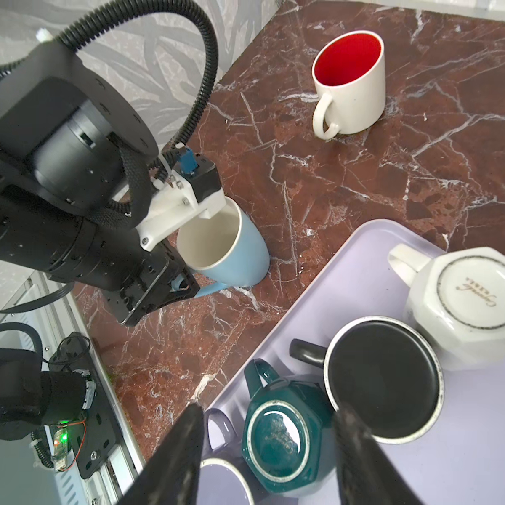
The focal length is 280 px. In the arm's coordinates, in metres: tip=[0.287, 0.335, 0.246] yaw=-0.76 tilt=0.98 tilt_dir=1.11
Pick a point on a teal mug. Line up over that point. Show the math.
Teal mug: pixel (287, 442)
Where the gripper would land: (356, 405)
Error right in the picture ≈ -0.035 m
Error up in the picture ≈ -0.020 m
Picture right, in the arm's axes = (cos(yaw), sin(yaw)) = (cos(-0.76), sin(-0.76)) = (0.725, -0.689)
Picture up, in the arm's axes = (-sin(yaw), cos(yaw)) = (0.689, 0.725)
Move = error right × picture right + error up × picture up = -0.035 × (0.725, -0.689) + (-0.020) × (0.689, 0.725) = (-0.039, 0.010) m
New position = tip + move = (0.287, 0.335) + (-0.039, 0.010) = (0.248, 0.345) m
Distance to move = √((-0.039)² + 0.010²) = 0.040 m
Lined up before moving (within 0.02 m)? 0.040 ≥ 0.02, so no
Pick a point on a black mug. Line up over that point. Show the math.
Black mug: pixel (382, 374)
Where the gripper would land: (356, 405)
Error right in the picture ≈ 0.034 m
Error up in the picture ≈ 0.020 m
Picture right, in the arm's axes = (cos(yaw), sin(yaw)) = (cos(-0.76), sin(-0.76)) = (0.725, -0.689)
Picture up, in the arm's axes = (-sin(yaw), cos(yaw)) = (0.689, 0.725)
Move = error right × picture right + error up × picture up = 0.034 × (0.725, -0.689) + 0.020 × (0.689, 0.725) = (0.038, -0.009) m
New position = tip + move = (0.287, 0.335) + (0.038, -0.009) = (0.325, 0.326) m
Distance to move = √(0.038² + (-0.009)²) = 0.039 m
Lined up before moving (within 0.02 m)? 0.039 ≥ 0.02, so no
